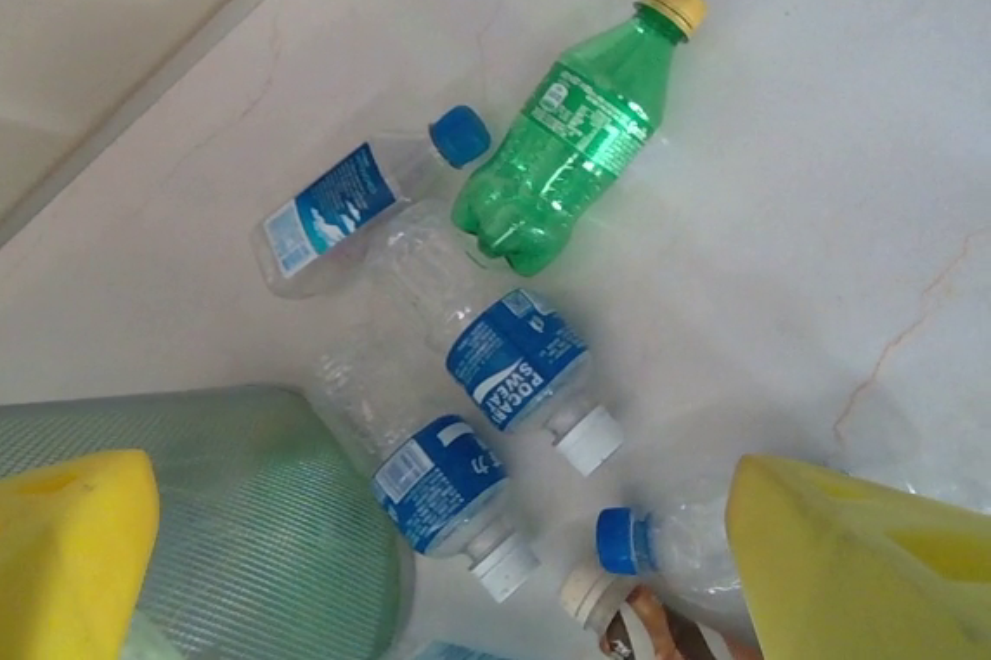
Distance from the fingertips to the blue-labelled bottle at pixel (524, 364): 9.2 in.
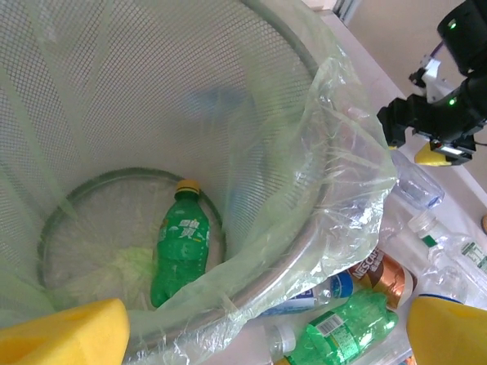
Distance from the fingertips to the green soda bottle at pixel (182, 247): 11.7 in.
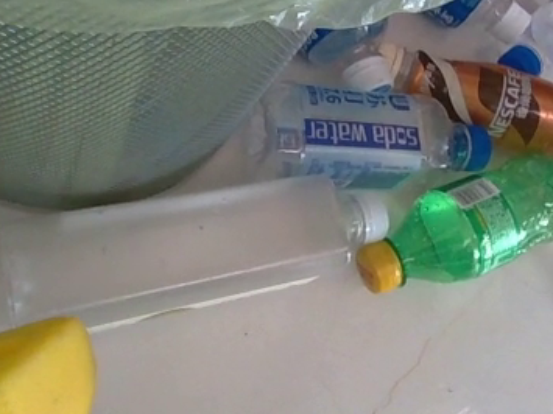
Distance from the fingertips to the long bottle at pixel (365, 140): 10.7 in.
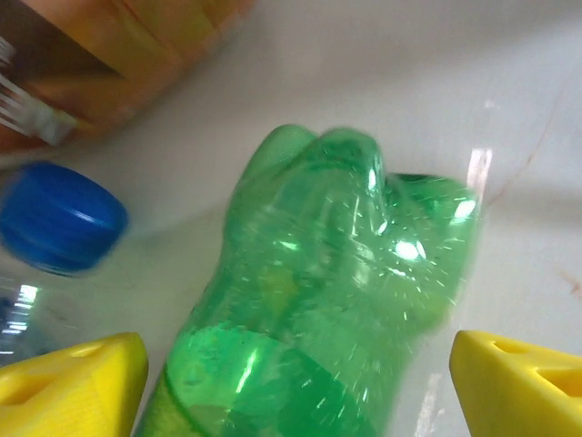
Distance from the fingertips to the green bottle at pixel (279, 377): 0.8 in.
